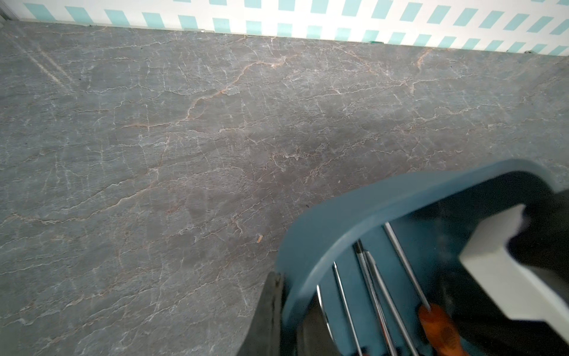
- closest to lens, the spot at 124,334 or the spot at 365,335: spot at 365,335
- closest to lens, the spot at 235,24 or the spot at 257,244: spot at 257,244
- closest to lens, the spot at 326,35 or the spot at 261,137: spot at 261,137
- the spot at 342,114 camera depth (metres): 0.310
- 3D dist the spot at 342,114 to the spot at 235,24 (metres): 0.270
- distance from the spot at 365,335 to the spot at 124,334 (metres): 0.207
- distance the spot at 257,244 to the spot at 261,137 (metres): 0.133
